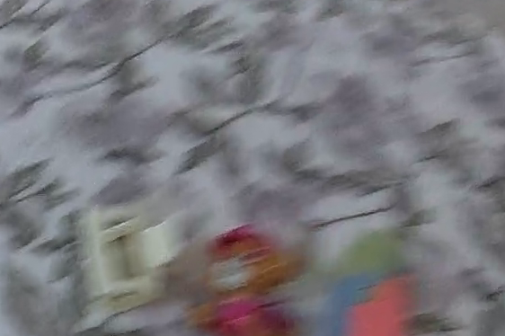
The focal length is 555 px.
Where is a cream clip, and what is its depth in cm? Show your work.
Location: (123, 261)
Edges: (82, 264), (177, 254)
Apparent span = √((177 - 82)² + (264 - 254)²) = 96 px
Actual span ≈ 5.0 cm
Distance from the camera = focal length · actual span / apparent span = 555 · 5.0 / 96 = 28.9 cm
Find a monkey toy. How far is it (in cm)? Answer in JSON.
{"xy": [239, 282], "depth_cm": 27.5}
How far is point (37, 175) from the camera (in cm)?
32.5
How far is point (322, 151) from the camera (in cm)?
35.9
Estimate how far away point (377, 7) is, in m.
0.443
